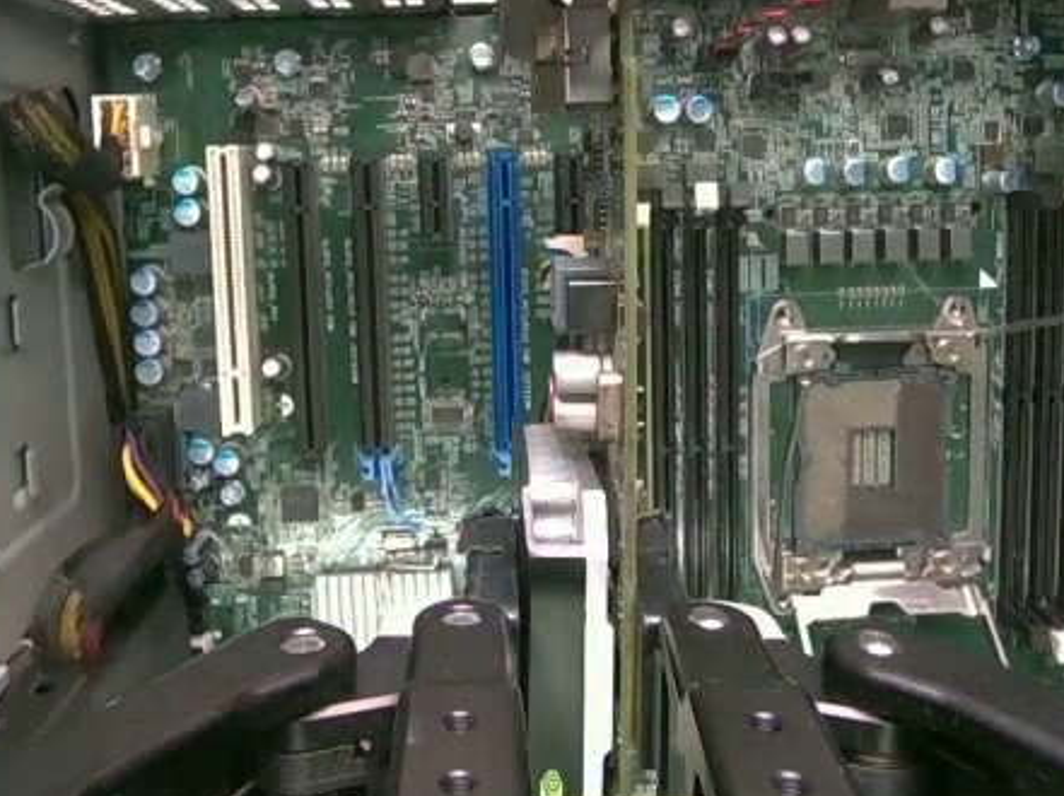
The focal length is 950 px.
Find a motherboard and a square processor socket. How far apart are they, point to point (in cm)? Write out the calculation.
Motherboard: at (893, 194), depth ≈ 29.8 cm
Square processor socket: at (874, 490), depth ≈ 30.4 cm
Offset in the image plane ≈ 9.5 cm
Depth offset = 30.4 − 29.8 = 0.6 cm
Total distance = √(offset in the image plane² + depth offset²) = √(9.5² + 0.6²) = 9.5 cm
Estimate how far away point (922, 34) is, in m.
0.294
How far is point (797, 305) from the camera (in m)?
0.299
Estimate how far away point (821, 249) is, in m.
0.293
